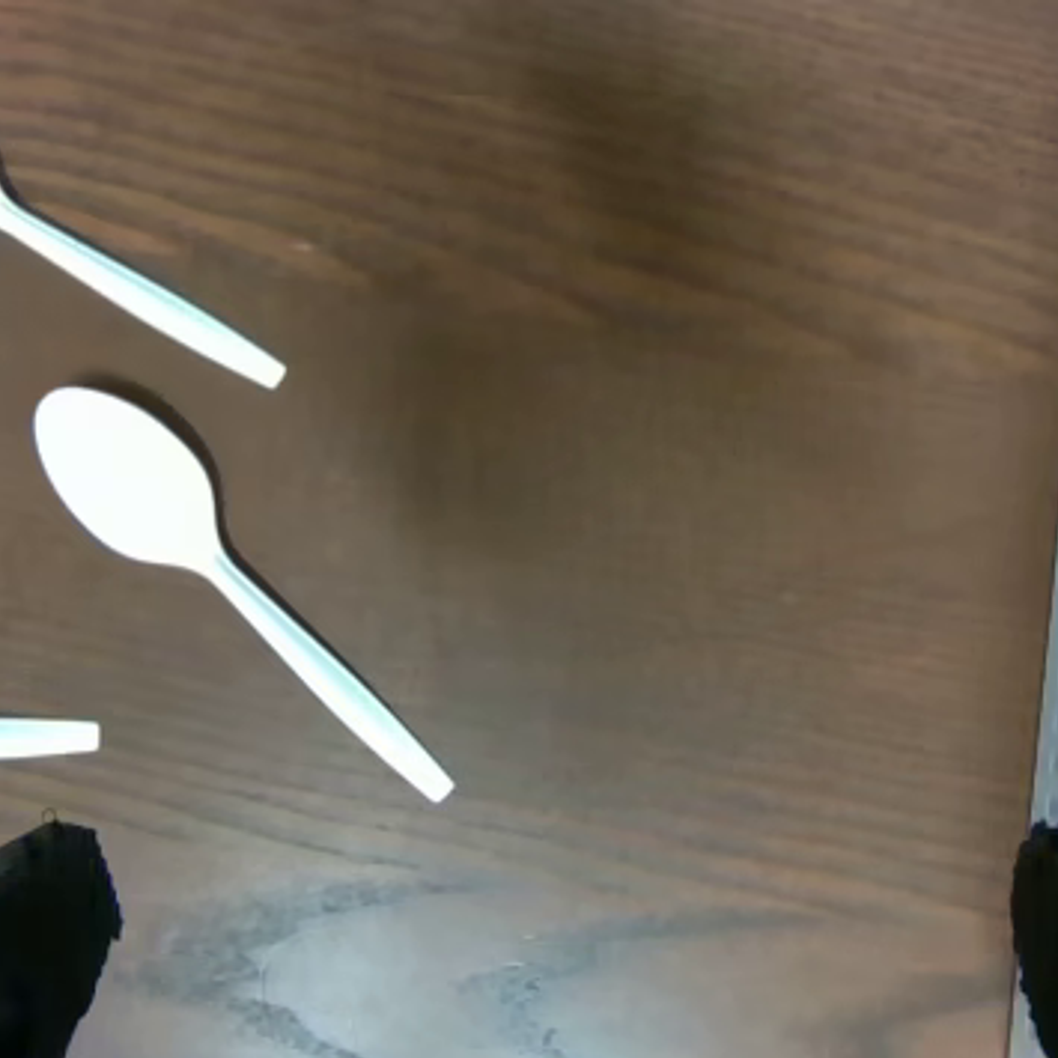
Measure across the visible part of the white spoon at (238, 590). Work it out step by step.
Physical size: about 17.3 cm
Endpoints: (46, 397), (442, 794)
Size in the image = sqrt((442 - 46)^2 + (794 - 397)^2) = 561 px
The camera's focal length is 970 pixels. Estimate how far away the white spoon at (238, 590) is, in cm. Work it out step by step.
Distance = focal length * physical size / size in the image = 970 * 17.3 / 561 = 29.9 cm
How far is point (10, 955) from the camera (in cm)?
8.0
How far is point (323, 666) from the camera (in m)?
0.30
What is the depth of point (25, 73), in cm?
31.2
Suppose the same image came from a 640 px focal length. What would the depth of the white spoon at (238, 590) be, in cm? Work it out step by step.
Distance = focal length * physical size / size in the image = 640 * 17.3 / 561 = 19.7 cm
